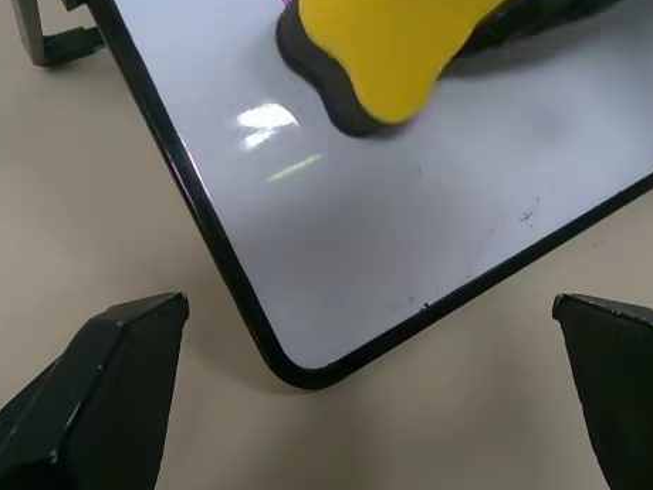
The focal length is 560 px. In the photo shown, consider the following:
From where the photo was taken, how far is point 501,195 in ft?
0.52

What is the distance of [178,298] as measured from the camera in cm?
10.2

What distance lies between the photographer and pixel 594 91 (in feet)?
0.56

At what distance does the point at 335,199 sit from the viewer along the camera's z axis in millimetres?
141

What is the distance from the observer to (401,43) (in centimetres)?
13.4

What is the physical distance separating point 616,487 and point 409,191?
8.6cm

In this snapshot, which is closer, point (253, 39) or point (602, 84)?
point (253, 39)

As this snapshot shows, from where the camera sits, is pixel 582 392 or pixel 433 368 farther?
pixel 433 368

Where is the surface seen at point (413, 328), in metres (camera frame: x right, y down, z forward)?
(0.022, 0.021, 0.142)

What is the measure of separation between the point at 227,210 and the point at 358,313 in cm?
4.1

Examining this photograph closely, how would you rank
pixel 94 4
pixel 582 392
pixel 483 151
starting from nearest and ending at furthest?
pixel 582 392 → pixel 94 4 → pixel 483 151

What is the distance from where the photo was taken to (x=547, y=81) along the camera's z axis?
6.57 inches

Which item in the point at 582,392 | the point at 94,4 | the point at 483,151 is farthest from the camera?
the point at 483,151

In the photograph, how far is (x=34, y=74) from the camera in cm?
18.0

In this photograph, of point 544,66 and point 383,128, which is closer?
point 383,128

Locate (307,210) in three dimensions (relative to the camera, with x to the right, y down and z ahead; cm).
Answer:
(-0.5, -0.8, 13.8)

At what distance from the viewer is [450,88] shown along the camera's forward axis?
15.6 centimetres

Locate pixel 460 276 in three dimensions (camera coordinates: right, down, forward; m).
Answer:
(0.036, 0.008, 0.149)

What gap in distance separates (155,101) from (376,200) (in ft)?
0.19

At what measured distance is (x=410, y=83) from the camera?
13.3cm

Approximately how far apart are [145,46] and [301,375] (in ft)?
0.28

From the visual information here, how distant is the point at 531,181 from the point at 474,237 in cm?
2.6
